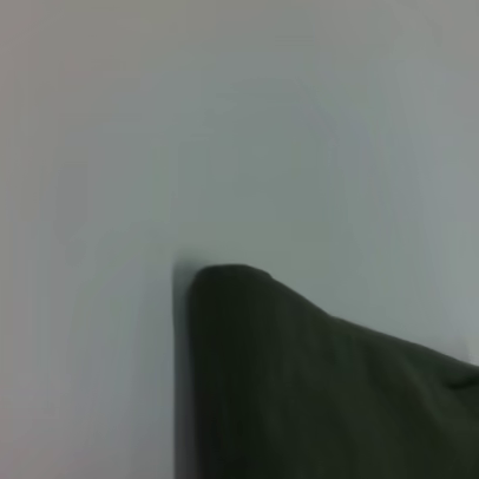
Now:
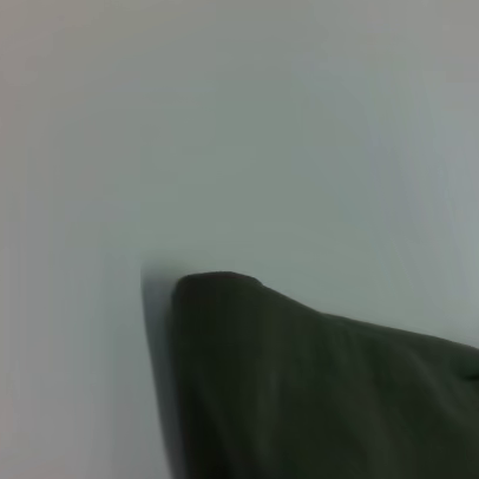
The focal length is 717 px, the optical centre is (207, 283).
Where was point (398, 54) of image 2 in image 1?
[399, 85]
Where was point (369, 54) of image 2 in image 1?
[375, 83]
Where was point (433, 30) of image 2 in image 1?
[431, 65]
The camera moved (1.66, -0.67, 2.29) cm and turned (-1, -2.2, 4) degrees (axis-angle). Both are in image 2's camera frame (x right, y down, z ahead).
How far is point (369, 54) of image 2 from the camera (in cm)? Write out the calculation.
Match in image 1: (375, 83)
Lens distortion: small
Without the rotation = (375, 83) rotated by (1, 2.2, -4) degrees = (390, 55)
Shift in x = 390 - 369 = 21 px
Pixels from centre = 390 - 207 = 183 px
Depth = (focal length * move right - pixels from centre * move ahead) / shift = (717 * 1.66 - 183 * 2.29) / 21 = (1190.22 - 419.07) / 21 = 771.15 / 21 = 36.7 cm
